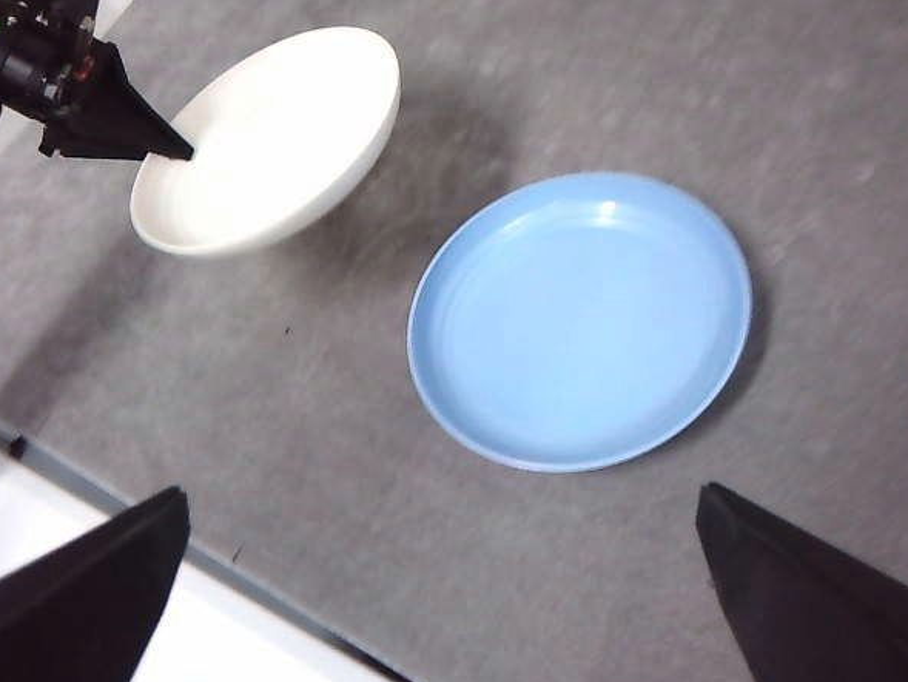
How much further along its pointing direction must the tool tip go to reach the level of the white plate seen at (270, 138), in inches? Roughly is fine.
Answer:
15 in in the pointing direction.
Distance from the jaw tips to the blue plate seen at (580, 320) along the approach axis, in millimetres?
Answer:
294 mm along the approach axis.
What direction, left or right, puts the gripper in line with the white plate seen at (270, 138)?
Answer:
I'm going with left.
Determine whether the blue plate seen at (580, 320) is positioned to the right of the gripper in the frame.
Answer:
Yep
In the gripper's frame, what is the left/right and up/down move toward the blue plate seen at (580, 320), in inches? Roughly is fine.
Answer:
Move the gripper 3 in right and 3 in down.
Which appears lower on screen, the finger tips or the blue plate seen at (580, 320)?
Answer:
In the image, the finger tips appear lower than the blue plate seen at (580, 320).
